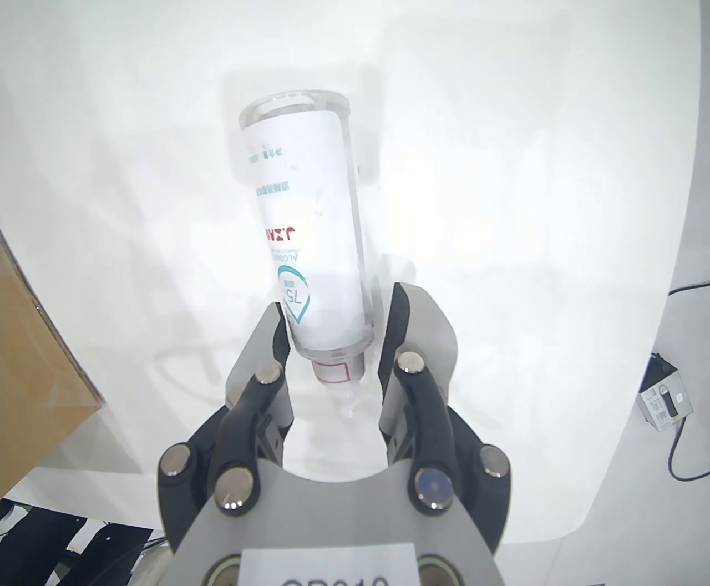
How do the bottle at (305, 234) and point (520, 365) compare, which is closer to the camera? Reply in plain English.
Measured from the camera, the closer of the bottle at (305, 234) and point (520, 365) is the bottle at (305, 234).
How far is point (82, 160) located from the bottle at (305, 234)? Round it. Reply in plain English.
The Euclidean distance from point (82, 160) to the bottle at (305, 234) measures 5in.
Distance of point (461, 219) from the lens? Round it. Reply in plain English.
The camera is separated from point (461, 219) by 5in.
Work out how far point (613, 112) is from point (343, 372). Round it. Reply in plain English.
A string stretched from point (613, 112) to point (343, 372) would measure 6in.
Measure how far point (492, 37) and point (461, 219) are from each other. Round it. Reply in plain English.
Straight-line distance, point (492, 37) to point (461, 219): 3in.
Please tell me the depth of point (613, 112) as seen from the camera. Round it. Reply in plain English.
The camera sees point (613, 112) at a depth of 4in.
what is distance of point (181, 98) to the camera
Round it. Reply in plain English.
The distance between the lens and point (181, 98) is 4in.
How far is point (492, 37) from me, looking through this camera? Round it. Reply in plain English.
The distance between the camera and point (492, 37) comes out to 4in.
